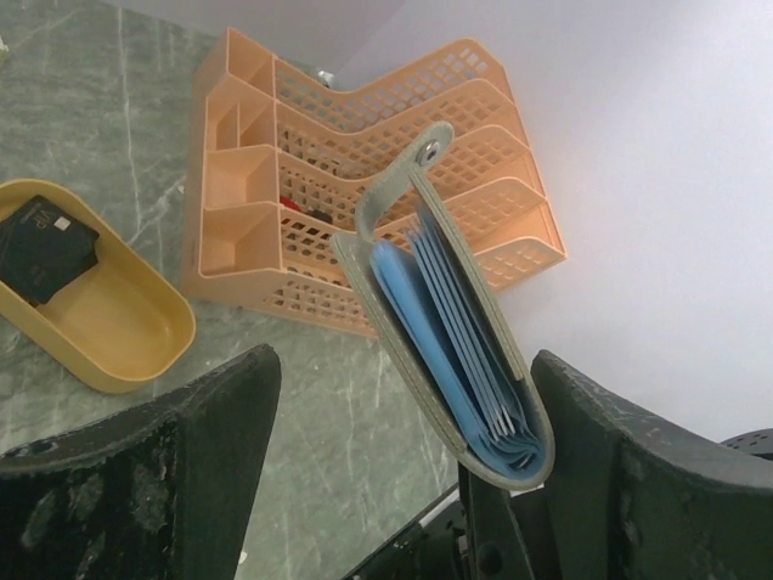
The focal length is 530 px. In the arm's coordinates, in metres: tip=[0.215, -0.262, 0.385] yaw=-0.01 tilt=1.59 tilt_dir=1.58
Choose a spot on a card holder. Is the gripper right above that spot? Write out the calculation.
Card holder: pixel (423, 292)
Where the gripper would land: (2, 571)
Error right in the image ≈ -0.022 m (as if seen from straight overhead; perspective puts the point's pixel right of the landing spot)
Error up in the image ≈ -0.006 m (as if seen from straight overhead; perspective puts the point's pixel above the landing spot)
Image right, in the arm's axes = (cos(yaw), sin(yaw)) = (cos(-0.01), sin(-0.01)) = (1.000, -0.010)
Image up, in the arm's axes = (-sin(yaw), cos(yaw)) = (0.010, 1.000)
Move = error right × image right + error up × image up = -0.022 × (1.000, -0.010) + (-0.006) × (0.010, 1.000) = (-0.022, -0.006) m
New position = tip + move = (0.215, -0.262) + (-0.022, -0.006) = (0.193, -0.268) m
Length of the move = √((-0.022)² + (-0.006)²) = 0.023 m
Lined up (within 0.02 m)? 0.023 ≥ 0.02, so no
